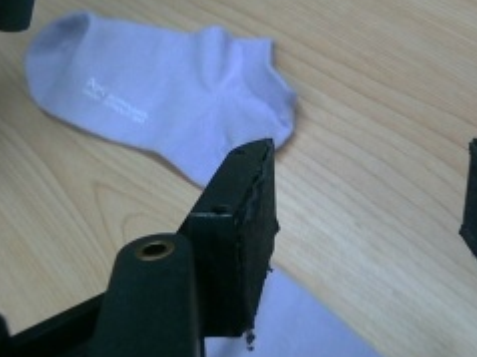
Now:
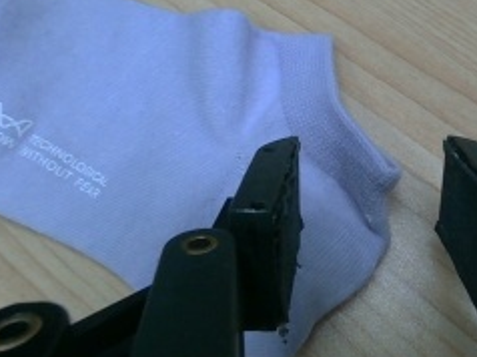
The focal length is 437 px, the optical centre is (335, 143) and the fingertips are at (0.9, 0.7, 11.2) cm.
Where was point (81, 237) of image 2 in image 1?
[134, 141]
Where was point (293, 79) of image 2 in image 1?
[249, 59]
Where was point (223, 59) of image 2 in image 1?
[212, 50]
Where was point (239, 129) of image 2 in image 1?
[219, 84]
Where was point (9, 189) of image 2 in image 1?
[97, 120]
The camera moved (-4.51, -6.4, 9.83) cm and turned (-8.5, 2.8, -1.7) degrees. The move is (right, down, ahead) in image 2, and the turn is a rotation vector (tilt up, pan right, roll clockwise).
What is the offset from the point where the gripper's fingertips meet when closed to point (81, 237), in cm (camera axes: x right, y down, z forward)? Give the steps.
Same point in image 1: (134, 141)
Lens distortion: small
Corrected for the turn = (134, 141) rotated by (8.5, -2.8, 1.7) degrees = (106, 68)
Shift in y = 68 - 237 = -169 px
Pixels from centre = 68 - 143 = -75 px
Depth = (focal length * move down - pixels from centre * move ahead) / shift = (437 * (-6.4) - (-75) * 9.83) / (-169) = (-2796.8 - (-737.25)) / (-169) = -2059.55 / (-169) = 12.2 cm
Right of the camera = (x - centre x) * depth / focal length = (81 - 335) * 12.2 / 437 = -7.1 cm
Down from the camera = (y - centre y) * depth / focal length = (237 - 143) * 12.2 / 437 = 2.6 cm
Offset = (right, down, depth) - fingertips = (-7.1, 2.6, 12.2) - (0.9, 0.7, 11.2) = (-8.0, 1.9, 1.0) cm
Would the fingertips close on that exact spot? no
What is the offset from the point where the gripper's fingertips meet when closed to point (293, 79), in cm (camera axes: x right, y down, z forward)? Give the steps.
Same point in image 1: (249, 59)
Lens distortion: small
Corrected for the turn = (249, 59) rotated by (8.5, -2.8, 1.7) degrees = (226, -15)
Shift in y = -15 - 79 = -94 px
Pixels from centre = -15 - 143 = -158 px
Depth = (focal length * move down - pixels from centre * move ahead) / shift = (437 * (-6.4) - (-158) * 9.83) / (-94) = (-2796.8 - (-1553.14)) / (-94) = -1243.66 / (-94) = 13.2 cm
Right of the camera = (x - centre x) * depth / focal length = (293 - 335) * 13.2 / 437 = -1.3 cm
Down from the camera = (y - centre y) * depth / focal length = (79 - 143) * 13.2 / 437 = -1.9 cm
Offset = (right, down, depth) - fingertips = (-1.3, -1.9, 13.2) - (0.9, 0.7, 11.2) = (-2.2, -2.6, 2.0) cm
Would the fingertips close on that exact spot? no
